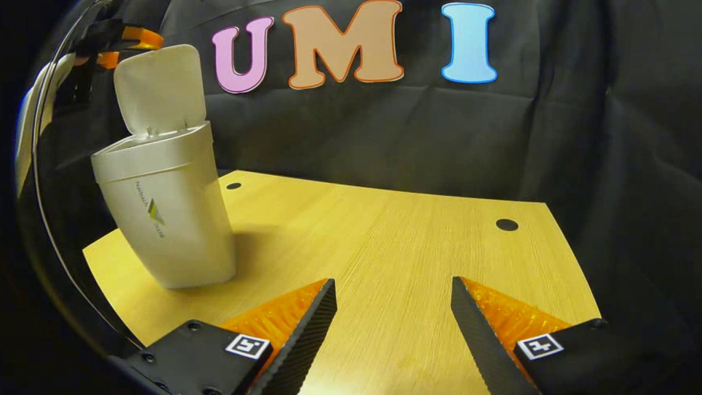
[request] How far off is the tabletop at (407, 253) from whoever took this picture? Reply in plain English. Write "absent" for anything that's not in the picture.
[reply] That's 457 mm.
[request] Less than 1000 mm between the lens and the point at (362, 185)? Write 1 for yes and 0 for no.
[reply] 1
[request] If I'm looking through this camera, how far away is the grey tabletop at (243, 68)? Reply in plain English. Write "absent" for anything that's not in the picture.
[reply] absent
